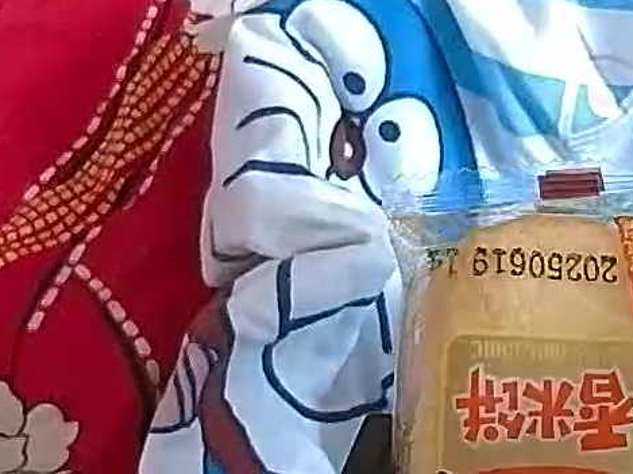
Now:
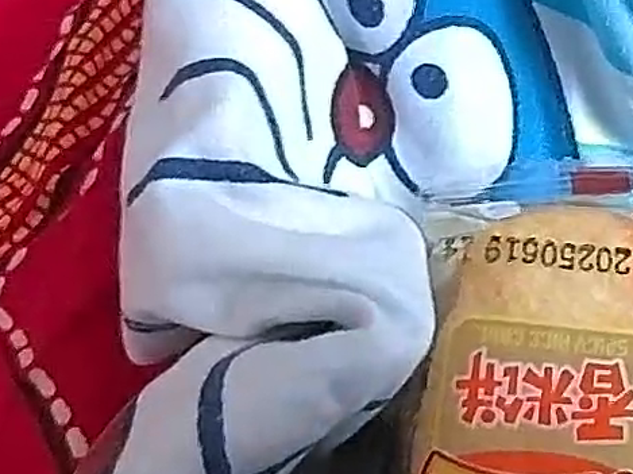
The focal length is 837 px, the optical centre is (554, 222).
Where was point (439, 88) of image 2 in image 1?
[395, 136]
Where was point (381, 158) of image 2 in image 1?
[355, 178]
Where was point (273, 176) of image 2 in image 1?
[313, 174]
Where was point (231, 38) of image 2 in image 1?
[283, 95]
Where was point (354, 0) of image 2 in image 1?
[347, 78]
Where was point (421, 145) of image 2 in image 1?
[381, 171]
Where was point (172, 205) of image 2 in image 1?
[257, 184]
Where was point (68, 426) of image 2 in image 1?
[136, 337]
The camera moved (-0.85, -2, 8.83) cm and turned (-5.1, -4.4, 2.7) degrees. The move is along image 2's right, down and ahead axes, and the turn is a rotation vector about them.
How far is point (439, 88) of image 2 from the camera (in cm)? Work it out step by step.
Same point in image 1: (395, 136)
Lens distortion: small
With the camera's turn undone = (395, 136) rotated by (5.1, 4.4, -2.7) degrees = (454, 67)
Shift in y = 67 - 88 = -21 px
Pixels from centre = 67 - 222 = -155 px
Depth = (focal length * move down - pixels from centre * move ahead) / shift = (837 * (-2) - (-155) * 8.83) / (-21) = (-1674 - (-1368.65)) / (-21) = -305.35 / (-21) = 14.5 cm
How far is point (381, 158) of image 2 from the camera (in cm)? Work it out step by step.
Same point in image 1: (355, 178)
Lens distortion: small
With the camera's turn undone = (355, 178) rotated by (5.1, 4.4, -2.7) degrees = (417, 112)
Shift in y = 112 - 158 = -46 px
Pixels from centre = 112 - 222 = -110 px
Depth = (focal length * move down - pixels from centre * move ahead) / shift = (837 * (-2) - (-110) * 8.83) / (-46) = (-1674 - (-971.3)) / (-46) = -702.7 / (-46) = 15.3 cm
